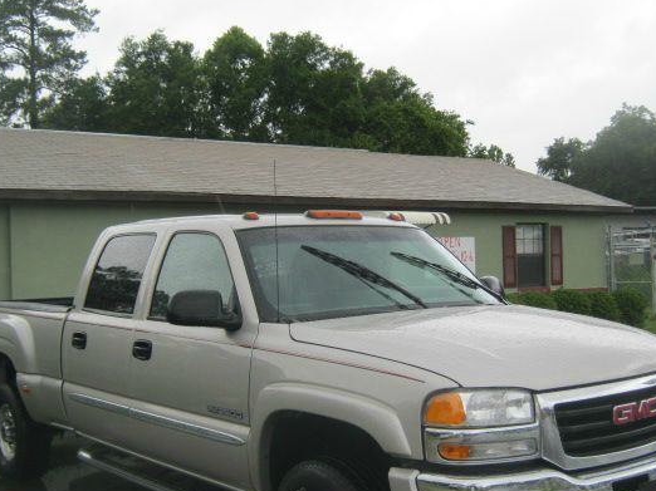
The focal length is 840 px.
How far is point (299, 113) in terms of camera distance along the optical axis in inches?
1755

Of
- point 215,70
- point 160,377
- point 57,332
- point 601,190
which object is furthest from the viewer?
point 601,190

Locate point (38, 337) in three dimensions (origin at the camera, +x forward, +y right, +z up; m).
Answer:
(6.19, -2.14, -0.68)

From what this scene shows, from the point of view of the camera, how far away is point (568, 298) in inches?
628

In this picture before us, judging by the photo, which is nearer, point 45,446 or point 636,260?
point 45,446

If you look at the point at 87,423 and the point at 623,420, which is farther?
the point at 87,423

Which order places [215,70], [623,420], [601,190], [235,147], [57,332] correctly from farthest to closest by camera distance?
[601,190] > [215,70] > [235,147] > [57,332] > [623,420]

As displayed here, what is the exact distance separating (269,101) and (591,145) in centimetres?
3989

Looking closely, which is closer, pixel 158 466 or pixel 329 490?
pixel 329 490

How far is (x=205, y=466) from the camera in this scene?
4.43 m

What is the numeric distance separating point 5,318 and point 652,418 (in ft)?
16.3

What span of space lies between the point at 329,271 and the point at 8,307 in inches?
133

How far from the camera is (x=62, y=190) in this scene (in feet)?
41.1

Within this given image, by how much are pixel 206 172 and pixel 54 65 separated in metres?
32.7

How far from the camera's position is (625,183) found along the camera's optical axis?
224 feet

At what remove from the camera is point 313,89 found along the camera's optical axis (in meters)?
45.0

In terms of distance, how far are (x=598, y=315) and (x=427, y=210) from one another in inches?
154

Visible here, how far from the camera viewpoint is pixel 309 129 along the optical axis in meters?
43.1

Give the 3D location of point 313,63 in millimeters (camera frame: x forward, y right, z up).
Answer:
(46309, -793, 9992)

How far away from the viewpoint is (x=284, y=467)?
4148 millimetres

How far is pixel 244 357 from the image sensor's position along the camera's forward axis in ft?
13.7

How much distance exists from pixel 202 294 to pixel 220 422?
26.9 inches

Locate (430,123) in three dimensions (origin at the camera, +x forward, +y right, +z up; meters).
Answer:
(41.42, 5.04, 5.99)
